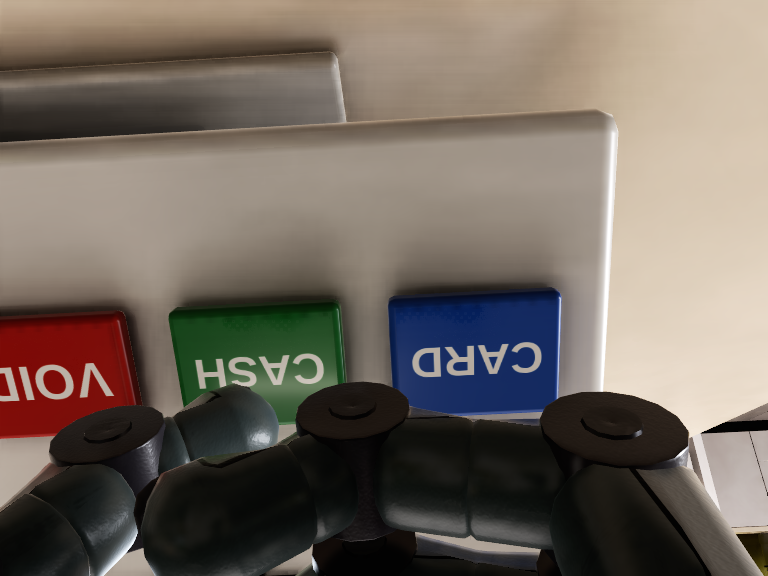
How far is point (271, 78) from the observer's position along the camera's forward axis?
162 millimetres

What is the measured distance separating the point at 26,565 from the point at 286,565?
11.6 centimetres

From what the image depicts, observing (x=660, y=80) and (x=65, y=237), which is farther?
(x=660, y=80)

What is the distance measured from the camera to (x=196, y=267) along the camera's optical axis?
0.15m

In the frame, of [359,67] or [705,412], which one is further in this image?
[705,412]

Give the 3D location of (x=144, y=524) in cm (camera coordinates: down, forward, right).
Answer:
(2.8, 7.1, -2.8)

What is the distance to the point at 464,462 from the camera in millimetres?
74

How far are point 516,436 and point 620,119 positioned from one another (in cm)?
15.0

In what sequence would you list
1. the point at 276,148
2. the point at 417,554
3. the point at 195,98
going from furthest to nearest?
the point at 195,98 → the point at 276,148 → the point at 417,554

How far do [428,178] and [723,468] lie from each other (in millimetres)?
5755

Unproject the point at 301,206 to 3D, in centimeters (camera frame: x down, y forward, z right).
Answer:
(-2.0, 15.0, -2.1)

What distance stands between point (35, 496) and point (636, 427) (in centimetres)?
8.3

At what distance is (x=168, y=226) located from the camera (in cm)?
15.1

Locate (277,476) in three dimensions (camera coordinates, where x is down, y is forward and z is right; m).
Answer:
(0.023, 0.073, -0.013)

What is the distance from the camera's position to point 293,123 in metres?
0.18

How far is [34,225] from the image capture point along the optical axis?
5.95 inches

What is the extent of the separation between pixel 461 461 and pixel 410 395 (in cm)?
8.3

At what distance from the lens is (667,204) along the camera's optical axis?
9.47 inches

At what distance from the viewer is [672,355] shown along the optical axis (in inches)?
16.78

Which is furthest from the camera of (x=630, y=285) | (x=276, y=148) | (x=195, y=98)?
(x=630, y=285)

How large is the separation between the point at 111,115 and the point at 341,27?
7.2 centimetres

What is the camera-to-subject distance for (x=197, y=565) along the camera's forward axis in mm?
67

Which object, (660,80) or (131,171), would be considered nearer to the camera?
(131,171)
